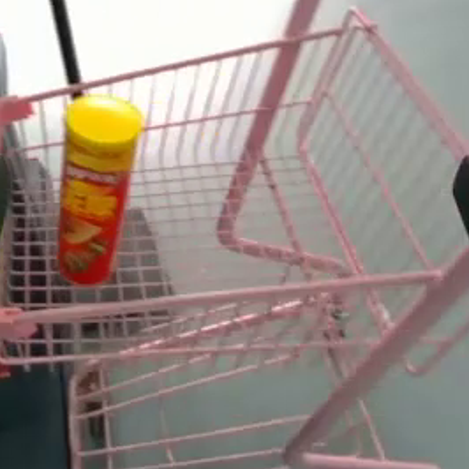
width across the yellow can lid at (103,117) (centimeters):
7
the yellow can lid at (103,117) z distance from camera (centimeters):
50
